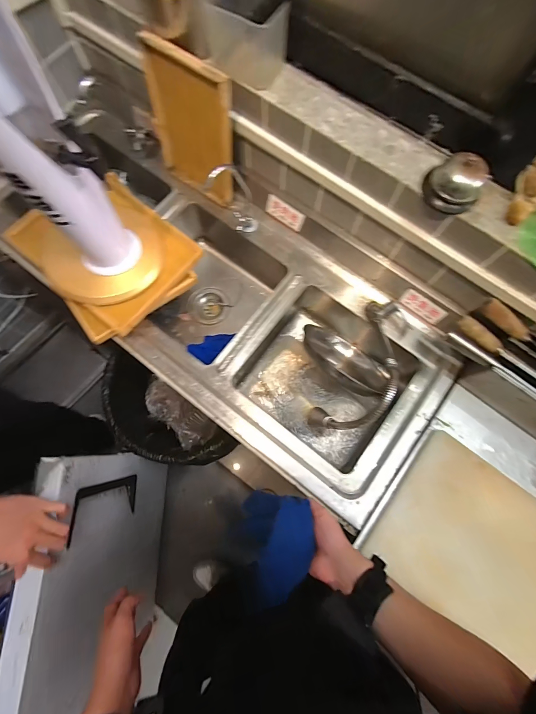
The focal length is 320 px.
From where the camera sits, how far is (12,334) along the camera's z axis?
1308mm

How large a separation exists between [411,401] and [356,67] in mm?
630

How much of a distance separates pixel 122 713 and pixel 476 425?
730mm

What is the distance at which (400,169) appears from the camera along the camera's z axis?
546 mm

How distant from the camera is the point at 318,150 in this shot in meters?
0.591

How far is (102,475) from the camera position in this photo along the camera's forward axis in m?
0.718

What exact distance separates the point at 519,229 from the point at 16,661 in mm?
1029

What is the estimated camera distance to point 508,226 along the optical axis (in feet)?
1.698

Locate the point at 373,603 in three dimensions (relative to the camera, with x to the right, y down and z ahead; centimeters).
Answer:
(13.2, 30.9, 39.7)

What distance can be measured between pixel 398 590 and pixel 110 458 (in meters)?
0.649

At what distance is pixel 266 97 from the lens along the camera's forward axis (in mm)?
578

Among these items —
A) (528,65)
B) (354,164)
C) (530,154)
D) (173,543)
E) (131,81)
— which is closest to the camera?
(528,65)

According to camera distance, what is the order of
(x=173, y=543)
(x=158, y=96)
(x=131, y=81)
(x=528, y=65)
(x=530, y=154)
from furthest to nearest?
(x=173, y=543), (x=131, y=81), (x=158, y=96), (x=530, y=154), (x=528, y=65)

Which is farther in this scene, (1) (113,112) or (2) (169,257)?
(1) (113,112)

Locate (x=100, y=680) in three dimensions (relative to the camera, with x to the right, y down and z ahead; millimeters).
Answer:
(-195, 377, 370)

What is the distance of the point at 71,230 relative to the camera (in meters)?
0.541

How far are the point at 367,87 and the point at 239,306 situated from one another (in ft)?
1.795

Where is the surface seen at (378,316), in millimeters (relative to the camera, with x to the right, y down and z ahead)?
(245, -90, 704)

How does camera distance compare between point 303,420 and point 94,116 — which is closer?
point 303,420

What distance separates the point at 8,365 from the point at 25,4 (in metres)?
1.220

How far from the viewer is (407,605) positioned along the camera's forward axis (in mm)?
399

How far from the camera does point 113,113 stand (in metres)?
0.851

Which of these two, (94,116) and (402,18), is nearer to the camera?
(402,18)
